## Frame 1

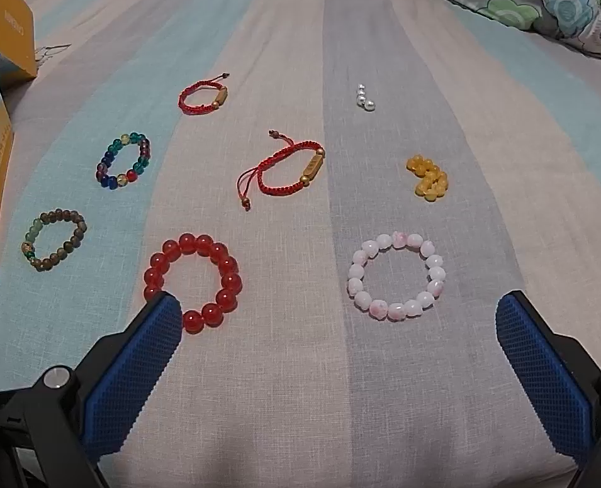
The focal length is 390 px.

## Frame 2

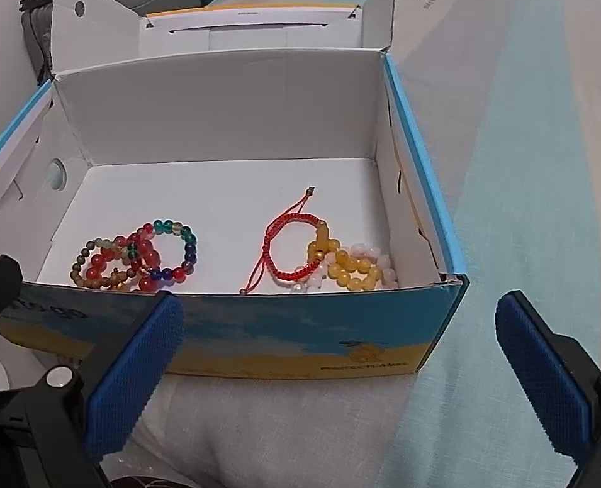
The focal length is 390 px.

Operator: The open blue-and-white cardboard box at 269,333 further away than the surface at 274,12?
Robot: no
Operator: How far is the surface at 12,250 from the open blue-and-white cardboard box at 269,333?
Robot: About 10 inches, straight-line.
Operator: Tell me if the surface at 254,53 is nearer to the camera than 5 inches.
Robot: no
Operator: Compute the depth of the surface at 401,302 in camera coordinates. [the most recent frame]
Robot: The camera is 7 inches from the surface at 401,302.
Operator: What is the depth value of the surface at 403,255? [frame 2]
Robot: Somewhere near 10 inches.
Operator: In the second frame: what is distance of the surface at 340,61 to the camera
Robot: 12 inches from the camera.
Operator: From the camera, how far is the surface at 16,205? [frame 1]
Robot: Roughly 12 inches from the viewpoint.
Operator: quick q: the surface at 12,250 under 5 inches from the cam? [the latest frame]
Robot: no
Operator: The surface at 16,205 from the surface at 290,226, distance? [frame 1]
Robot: Approximately 11 inches.
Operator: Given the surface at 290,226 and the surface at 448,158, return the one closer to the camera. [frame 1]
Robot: The surface at 290,226, it seems.
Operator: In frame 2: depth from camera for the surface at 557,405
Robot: I'd say 3 inches.
